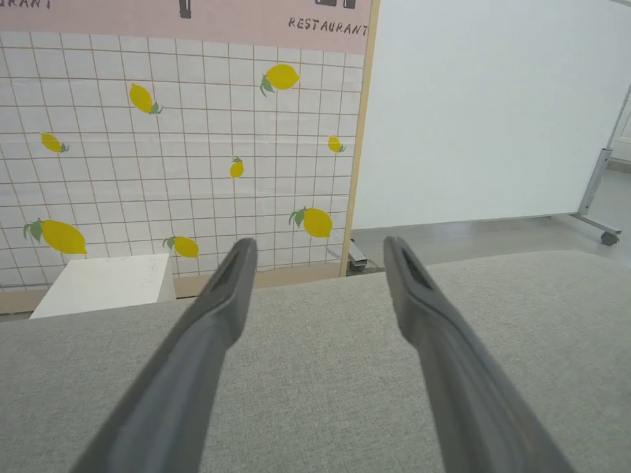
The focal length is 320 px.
How far is the white box located at (105, 282) away from the plain white panel located at (480, 111)? Reply in plain English.
The straight-line distance between the white box located at (105, 282) and the plain white panel located at (480, 111) is 119.4 centimetres.

How far is the spot at pixel (205, 316) away from the spot at pixel (353, 177)? Reply in plain English.
The straight-line distance between the spot at pixel (205, 316) and the spot at pixel (353, 177) is 77.9 centimetres.

How far is the spot at pixel (454, 226) away from the spot at pixel (30, 350)? Reply in plain English.
The straight-line distance between the spot at pixel (454, 226) and the spot at pixel (30, 350) is 130.5 centimetres.

